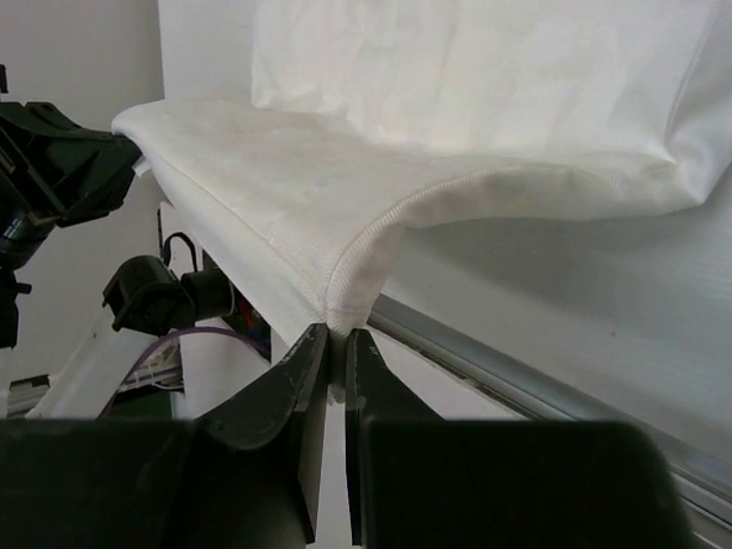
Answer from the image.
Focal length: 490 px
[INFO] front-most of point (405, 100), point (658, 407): point (658, 407)
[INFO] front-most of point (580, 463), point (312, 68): point (580, 463)
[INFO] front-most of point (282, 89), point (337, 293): point (337, 293)
